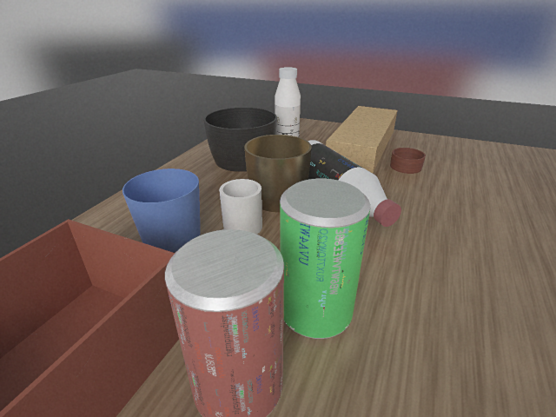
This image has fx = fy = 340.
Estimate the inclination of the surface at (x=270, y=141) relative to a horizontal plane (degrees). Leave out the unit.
89
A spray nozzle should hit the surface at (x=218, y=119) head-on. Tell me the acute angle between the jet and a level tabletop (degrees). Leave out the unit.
2
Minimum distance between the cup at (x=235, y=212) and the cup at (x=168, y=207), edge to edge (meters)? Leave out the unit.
0.023
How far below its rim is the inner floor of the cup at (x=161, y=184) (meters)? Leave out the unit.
0.061
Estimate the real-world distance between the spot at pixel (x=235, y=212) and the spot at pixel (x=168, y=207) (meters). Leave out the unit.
0.075
